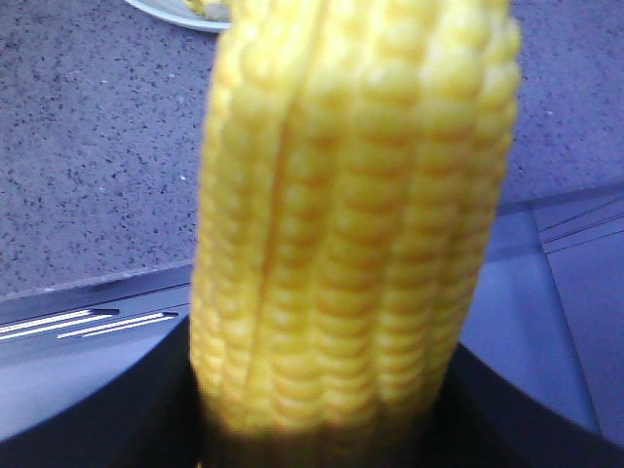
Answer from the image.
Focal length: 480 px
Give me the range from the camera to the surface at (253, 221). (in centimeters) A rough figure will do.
About 7 centimeters.
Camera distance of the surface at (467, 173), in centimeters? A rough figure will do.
About 7 centimeters.
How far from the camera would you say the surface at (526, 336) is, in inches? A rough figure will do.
About 42 inches.
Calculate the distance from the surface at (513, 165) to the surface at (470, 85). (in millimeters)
About 262 millimeters.
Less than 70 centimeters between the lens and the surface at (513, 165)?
Yes.
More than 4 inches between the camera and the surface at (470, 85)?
No.
